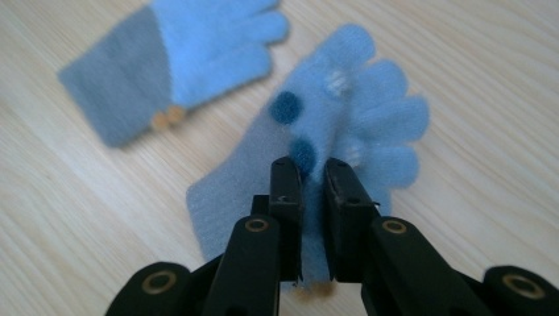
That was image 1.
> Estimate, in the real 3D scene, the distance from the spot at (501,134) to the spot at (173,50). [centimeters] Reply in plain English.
Best guess: 20.1 centimetres.
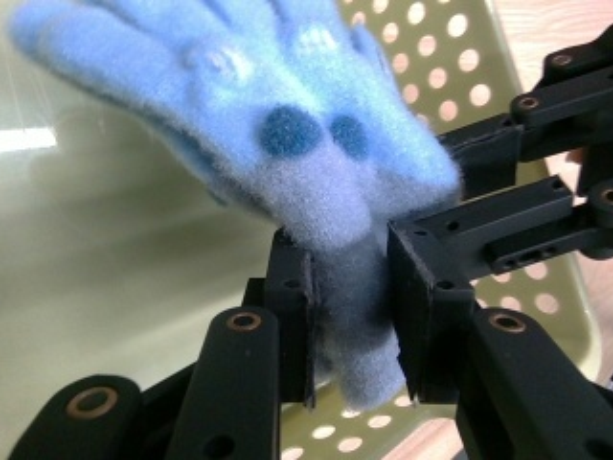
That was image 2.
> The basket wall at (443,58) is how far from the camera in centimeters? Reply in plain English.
About 17.8 centimetres from the camera.
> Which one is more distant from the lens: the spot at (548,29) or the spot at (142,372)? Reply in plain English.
The spot at (548,29) is further.
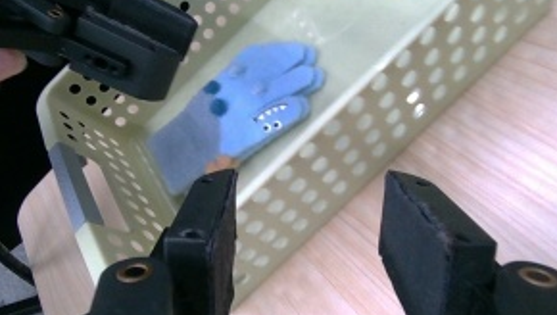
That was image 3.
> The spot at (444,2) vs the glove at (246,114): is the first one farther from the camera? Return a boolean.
False
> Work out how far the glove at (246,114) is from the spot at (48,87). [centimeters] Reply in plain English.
15.4 centimetres or so.
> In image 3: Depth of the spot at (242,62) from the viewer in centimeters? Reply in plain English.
Roughly 32.2 centimetres from the viewpoint.
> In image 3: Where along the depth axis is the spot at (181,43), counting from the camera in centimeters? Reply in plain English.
21.3 centimetres from the camera.
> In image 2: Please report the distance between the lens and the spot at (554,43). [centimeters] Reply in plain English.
36.4 centimetres.
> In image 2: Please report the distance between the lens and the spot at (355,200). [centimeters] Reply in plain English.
8.7 centimetres or so.
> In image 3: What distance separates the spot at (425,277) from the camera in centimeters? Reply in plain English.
7.8 centimetres.
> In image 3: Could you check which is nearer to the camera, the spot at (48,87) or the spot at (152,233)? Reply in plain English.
Looks like the spot at (152,233).
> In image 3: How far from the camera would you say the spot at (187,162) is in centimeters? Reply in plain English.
It's about 29.0 centimetres away.
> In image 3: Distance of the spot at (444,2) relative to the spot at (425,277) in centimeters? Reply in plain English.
Somewhere around 14.3 centimetres.
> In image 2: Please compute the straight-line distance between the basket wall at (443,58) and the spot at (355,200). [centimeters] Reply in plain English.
My estimate is 12.4 centimetres.
